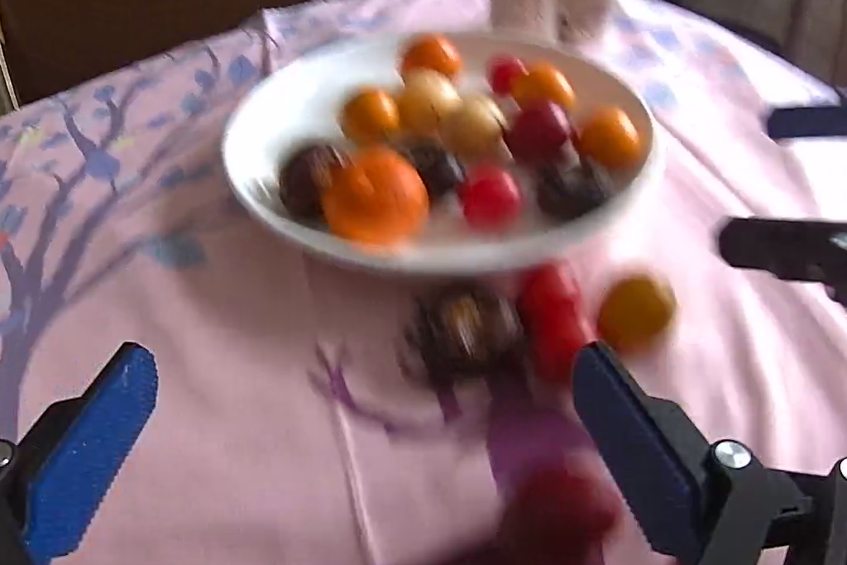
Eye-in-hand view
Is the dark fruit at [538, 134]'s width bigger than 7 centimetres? no
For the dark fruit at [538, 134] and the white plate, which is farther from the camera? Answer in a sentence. The white plate is more distant.
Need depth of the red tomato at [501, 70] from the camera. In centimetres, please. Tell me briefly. 33.6 centimetres.
